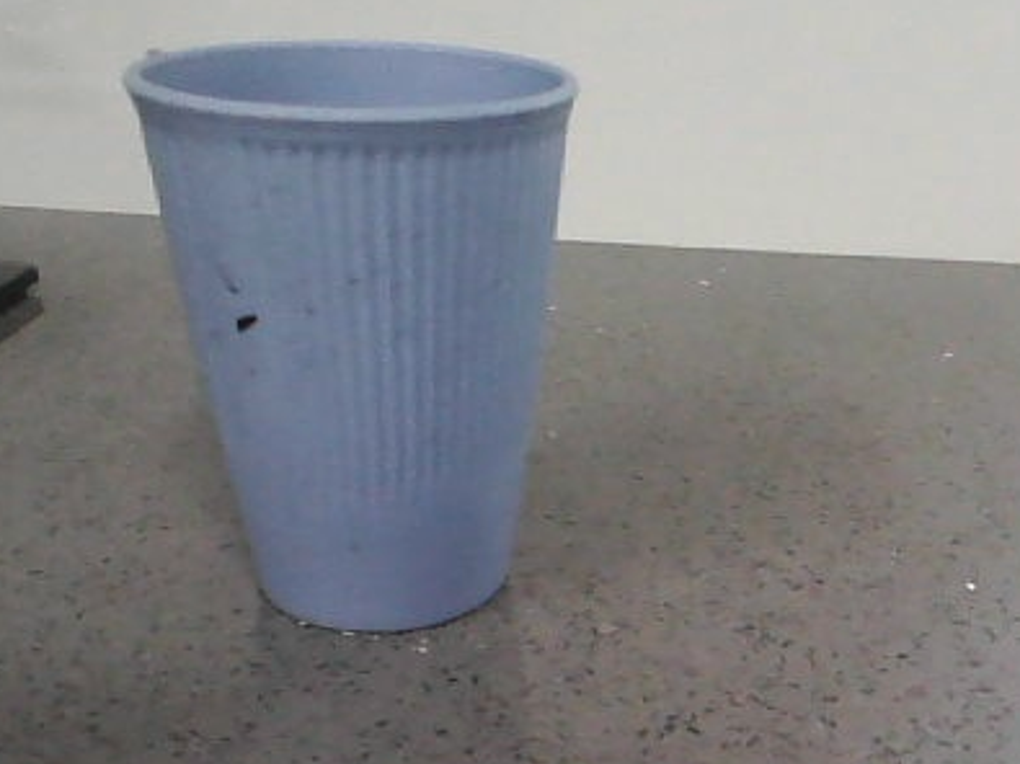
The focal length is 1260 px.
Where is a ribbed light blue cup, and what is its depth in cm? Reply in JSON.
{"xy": [365, 331], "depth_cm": 22.9}
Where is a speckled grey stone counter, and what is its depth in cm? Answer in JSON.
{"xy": [861, 618], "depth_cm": 28.4}
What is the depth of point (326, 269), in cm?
22.2
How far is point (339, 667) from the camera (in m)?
0.259
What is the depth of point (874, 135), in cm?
52.9
